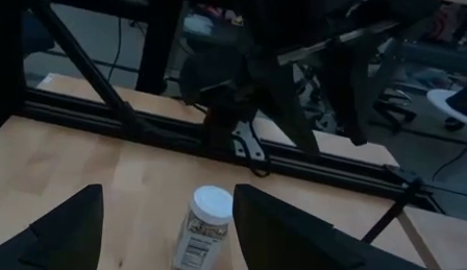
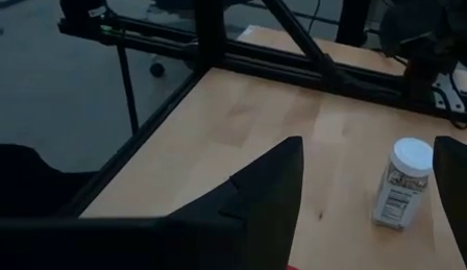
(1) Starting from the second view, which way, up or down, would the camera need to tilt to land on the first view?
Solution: up
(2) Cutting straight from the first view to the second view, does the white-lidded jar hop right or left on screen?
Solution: right
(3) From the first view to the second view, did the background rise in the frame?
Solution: yes
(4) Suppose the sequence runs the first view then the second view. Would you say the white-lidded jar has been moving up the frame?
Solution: yes
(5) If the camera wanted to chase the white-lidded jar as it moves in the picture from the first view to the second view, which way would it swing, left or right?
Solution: right
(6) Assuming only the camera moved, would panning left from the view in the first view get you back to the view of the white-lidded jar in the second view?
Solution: yes
